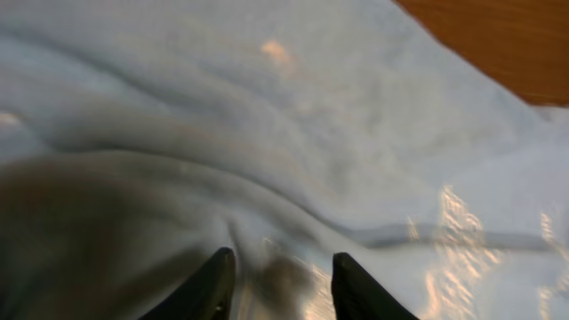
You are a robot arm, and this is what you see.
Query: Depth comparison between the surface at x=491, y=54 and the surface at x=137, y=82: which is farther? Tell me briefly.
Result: That would be the surface at x=491, y=54.
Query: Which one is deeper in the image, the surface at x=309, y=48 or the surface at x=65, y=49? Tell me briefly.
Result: The surface at x=309, y=48 is the more distant one.
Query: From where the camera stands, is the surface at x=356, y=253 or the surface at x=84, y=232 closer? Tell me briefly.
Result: It's the surface at x=84, y=232.
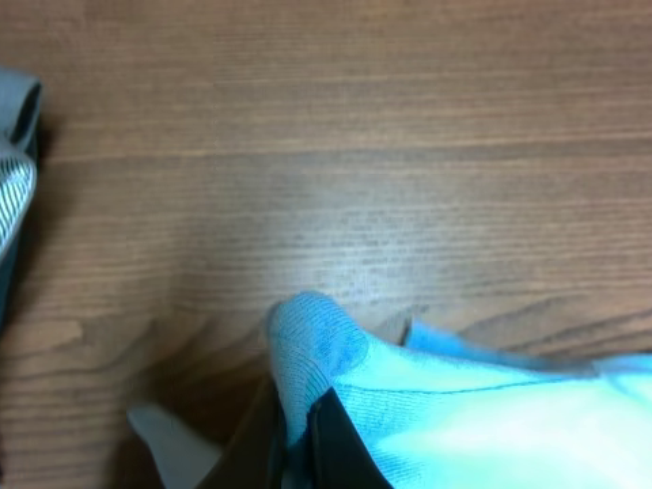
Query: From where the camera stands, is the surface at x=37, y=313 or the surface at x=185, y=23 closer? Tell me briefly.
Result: It's the surface at x=37, y=313.
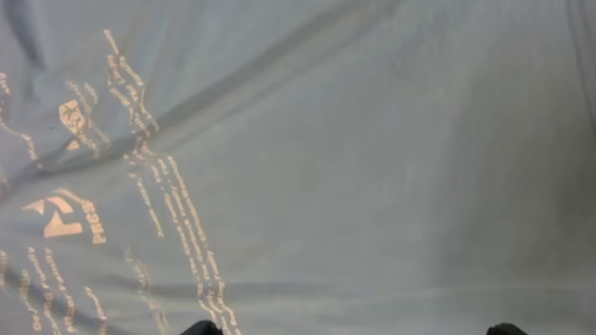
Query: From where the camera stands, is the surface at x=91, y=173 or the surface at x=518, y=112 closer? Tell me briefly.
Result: It's the surface at x=518, y=112.
